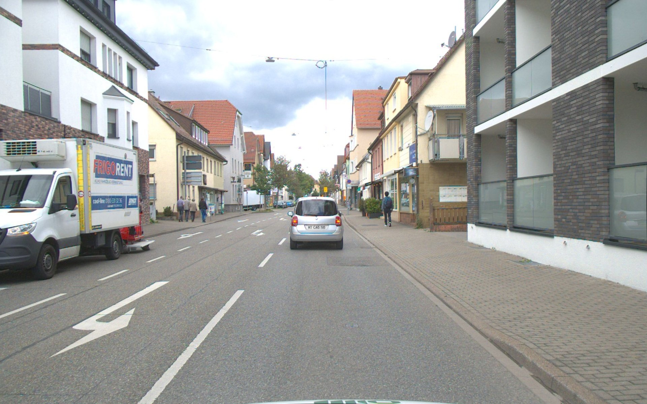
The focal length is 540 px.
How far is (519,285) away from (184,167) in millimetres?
35565

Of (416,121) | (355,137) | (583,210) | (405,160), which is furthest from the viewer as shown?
(355,137)

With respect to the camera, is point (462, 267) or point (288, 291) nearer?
point (288, 291)

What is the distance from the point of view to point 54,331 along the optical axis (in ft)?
22.2

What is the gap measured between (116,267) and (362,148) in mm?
56440

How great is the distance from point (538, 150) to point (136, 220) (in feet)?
37.0

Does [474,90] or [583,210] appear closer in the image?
[583,210]

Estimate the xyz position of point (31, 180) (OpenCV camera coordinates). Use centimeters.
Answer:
(-630, -36, 1152)

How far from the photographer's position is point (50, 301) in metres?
9.00

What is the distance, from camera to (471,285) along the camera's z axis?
9.58 metres

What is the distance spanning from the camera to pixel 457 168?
2600 cm

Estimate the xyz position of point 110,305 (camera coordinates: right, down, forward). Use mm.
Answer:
(-3401, 1581, 8463)

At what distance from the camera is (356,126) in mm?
68466

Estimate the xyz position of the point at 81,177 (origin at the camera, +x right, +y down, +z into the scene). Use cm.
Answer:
(-580, -47, 1274)

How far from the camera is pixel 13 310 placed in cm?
842

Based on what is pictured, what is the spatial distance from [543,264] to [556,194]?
149 centimetres

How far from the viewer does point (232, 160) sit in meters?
67.8

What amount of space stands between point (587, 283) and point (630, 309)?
204 cm

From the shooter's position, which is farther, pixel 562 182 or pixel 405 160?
pixel 405 160

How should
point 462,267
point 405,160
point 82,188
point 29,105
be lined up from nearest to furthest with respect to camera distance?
point 462,267 < point 82,188 < point 29,105 < point 405,160

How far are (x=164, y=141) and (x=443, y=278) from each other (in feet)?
110

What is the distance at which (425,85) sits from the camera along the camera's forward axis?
25.8 m

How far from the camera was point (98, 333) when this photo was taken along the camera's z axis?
652 centimetres
